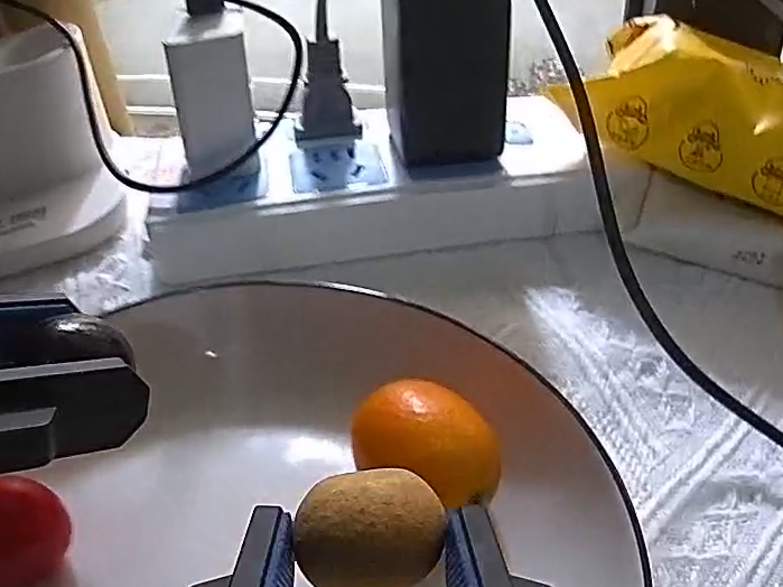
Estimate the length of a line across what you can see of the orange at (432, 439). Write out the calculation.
Actual size ≈ 3.6 cm
Endpoints: (356, 406), (502, 470)
Size in the image = sqrt((502 - 356)^2 + (470 - 406)^2) = 159 px
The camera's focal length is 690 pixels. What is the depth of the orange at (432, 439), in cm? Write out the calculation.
Depth = focal length * actual size / size in the image = 690 * 3.6 / 159 = 15.6 cm
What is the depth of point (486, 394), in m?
0.166
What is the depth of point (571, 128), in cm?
25.4
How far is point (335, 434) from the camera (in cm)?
18.1
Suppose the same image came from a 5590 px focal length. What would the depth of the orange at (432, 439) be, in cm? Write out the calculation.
Depth = focal length * actual size / size in the image = 5590 * 3.6 / 159 = 126.6 cm
